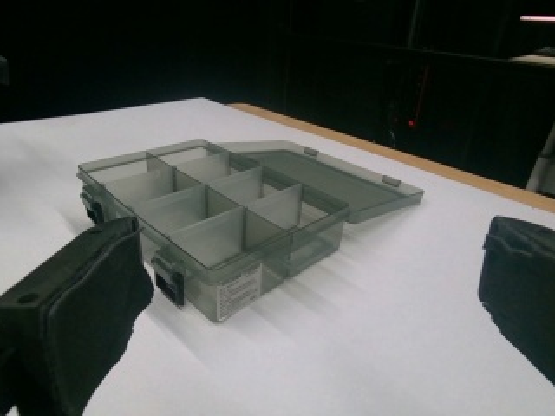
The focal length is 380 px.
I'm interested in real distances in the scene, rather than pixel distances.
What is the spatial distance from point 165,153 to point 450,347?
296 mm

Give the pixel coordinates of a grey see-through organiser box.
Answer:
(212,215)

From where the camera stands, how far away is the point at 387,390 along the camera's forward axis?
19.8 centimetres

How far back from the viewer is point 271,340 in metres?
0.22

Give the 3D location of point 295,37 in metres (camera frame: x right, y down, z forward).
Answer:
(0.068, -0.629, 1.384)

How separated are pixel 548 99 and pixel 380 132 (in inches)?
25.59

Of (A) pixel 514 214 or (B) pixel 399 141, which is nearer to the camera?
(A) pixel 514 214

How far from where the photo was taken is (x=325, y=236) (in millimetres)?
267

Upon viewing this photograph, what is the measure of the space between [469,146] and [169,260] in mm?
1723

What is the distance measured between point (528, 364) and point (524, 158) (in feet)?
5.43

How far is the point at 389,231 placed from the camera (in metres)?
0.35

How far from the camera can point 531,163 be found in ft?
5.16

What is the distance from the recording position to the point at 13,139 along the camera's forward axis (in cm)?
48.3

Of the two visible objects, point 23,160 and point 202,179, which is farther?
point 23,160

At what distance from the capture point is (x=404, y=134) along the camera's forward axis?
1995mm

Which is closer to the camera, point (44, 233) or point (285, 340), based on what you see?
point (285, 340)

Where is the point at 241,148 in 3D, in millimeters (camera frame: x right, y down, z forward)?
(-42, -71, 450)

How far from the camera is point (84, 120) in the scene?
0.57m
